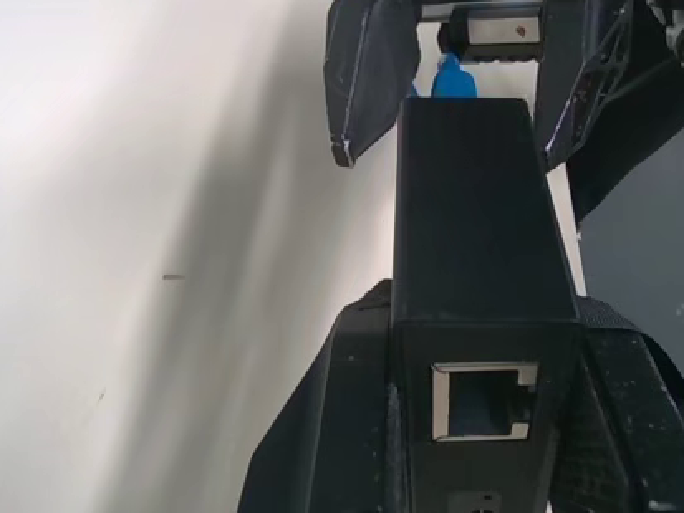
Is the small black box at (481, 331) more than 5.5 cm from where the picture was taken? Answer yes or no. Yes.
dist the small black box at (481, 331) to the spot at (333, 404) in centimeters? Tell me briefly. About 1.7 cm apart.
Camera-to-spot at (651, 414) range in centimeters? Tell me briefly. Maybe 6.2 cm.
